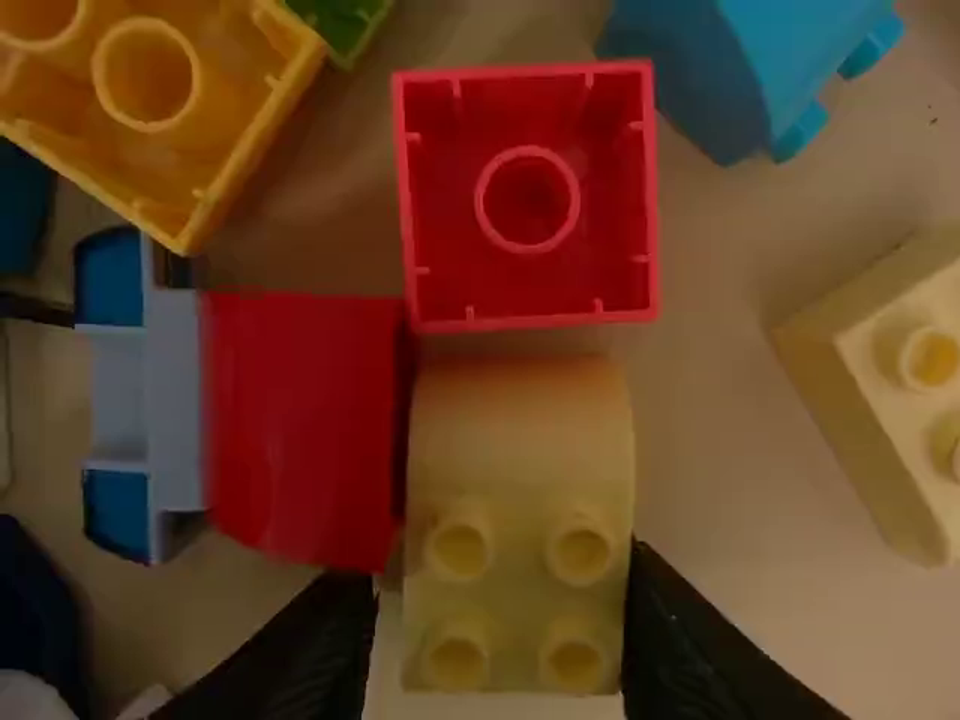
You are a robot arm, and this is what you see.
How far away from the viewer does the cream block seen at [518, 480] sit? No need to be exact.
8cm or so.
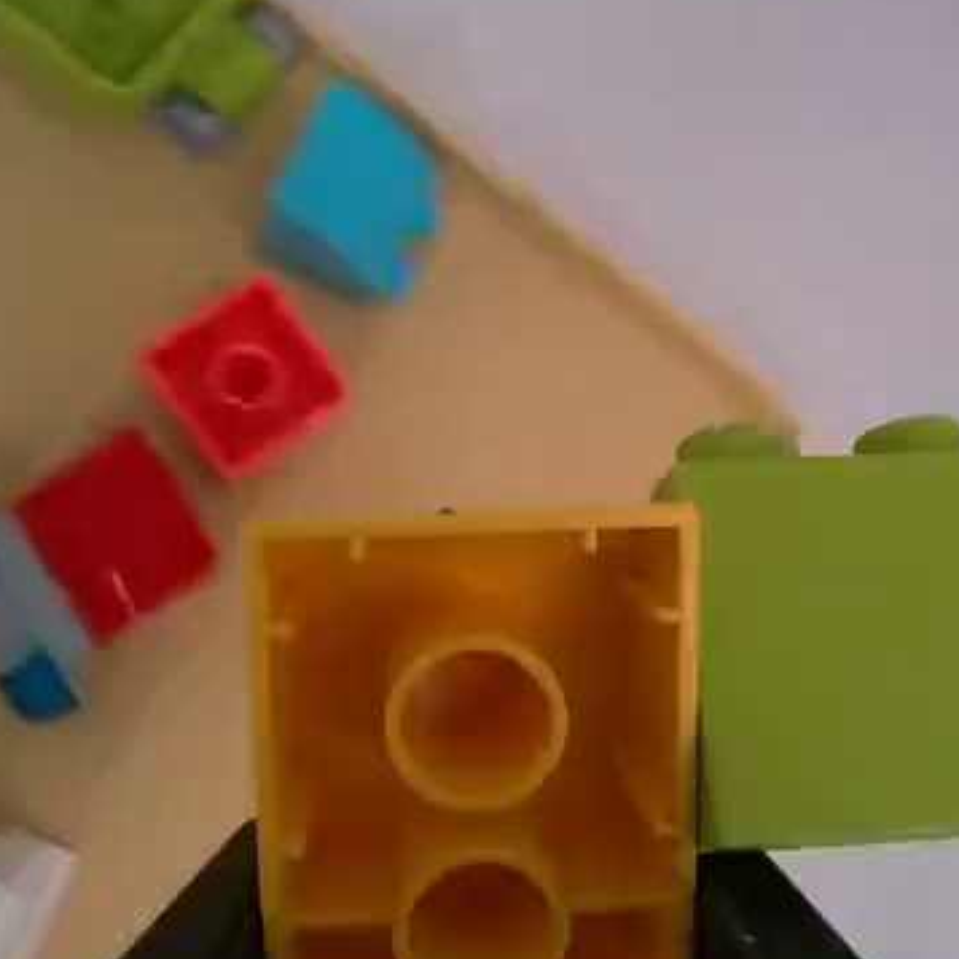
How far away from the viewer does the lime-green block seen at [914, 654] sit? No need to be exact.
8cm or so.
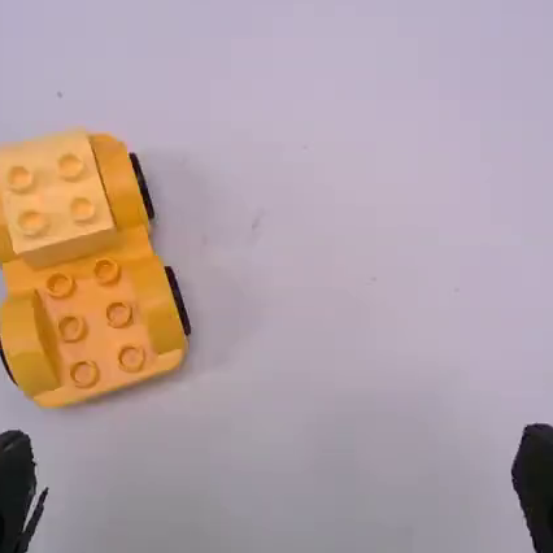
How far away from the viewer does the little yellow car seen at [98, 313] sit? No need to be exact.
17cm or so.
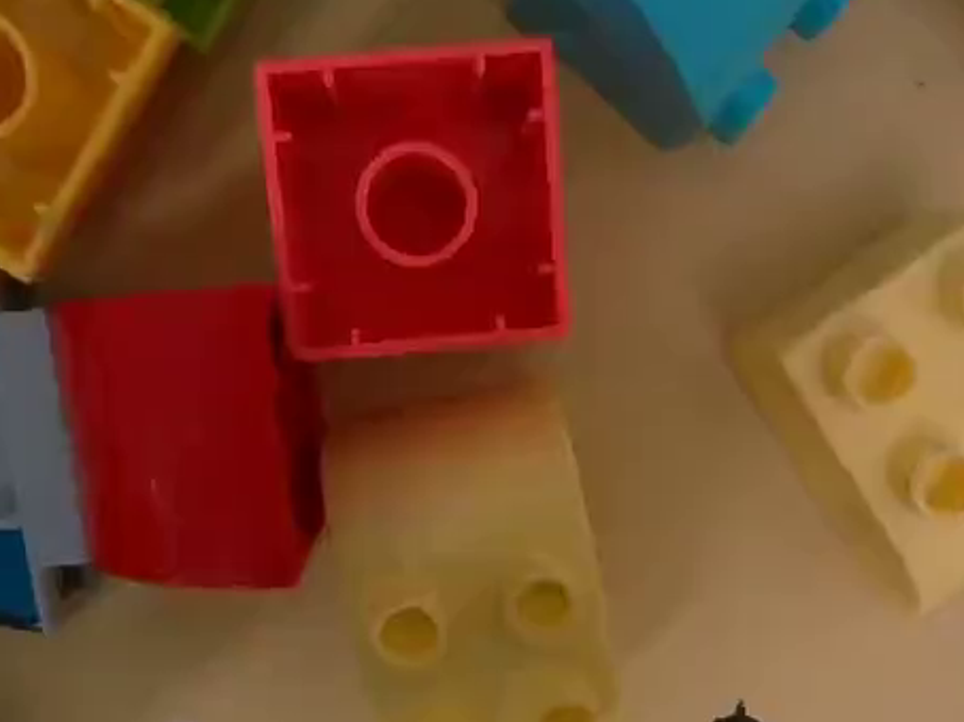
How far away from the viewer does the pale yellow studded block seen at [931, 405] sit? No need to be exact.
10cm or so.
